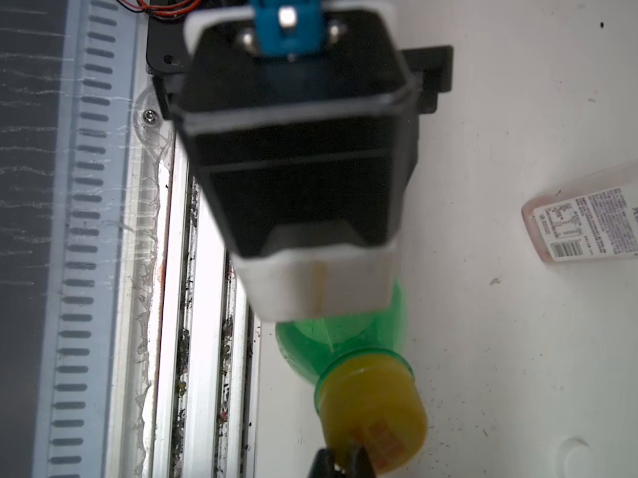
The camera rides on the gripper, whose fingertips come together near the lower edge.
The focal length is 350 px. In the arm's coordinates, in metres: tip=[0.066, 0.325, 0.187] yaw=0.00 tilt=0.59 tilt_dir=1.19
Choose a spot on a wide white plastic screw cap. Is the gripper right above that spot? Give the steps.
Wide white plastic screw cap: at (574, 461)
Going straight down, the gripper lands at: (287, 358)
Gap right in the picture ~ 0.278 m
Gap up in the picture ~ -0.103 m
Picture right, in the arm's axes = (cos(yaw), sin(yaw)) = (cos(0.00), sin(0.00)) = (1.000, 0.000)
Picture up, in the arm's axes = (-sin(yaw), cos(yaw)) = (0.000, 1.000)
Move = gap right * picture right + gap up * picture up = 0.278 * (1.000, 0.000) + (-0.103) * (0.000, 1.000) = (0.278, -0.103) m
New position = tip + move = (0.066, 0.325) + (0.278, -0.103) = (0.344, 0.222) m
Distance to move = sqrt(0.278**2 + (-0.103)**2) = 0.296 m
Lined up (within 0.02 m)? 0.296 >= 0.02, so no
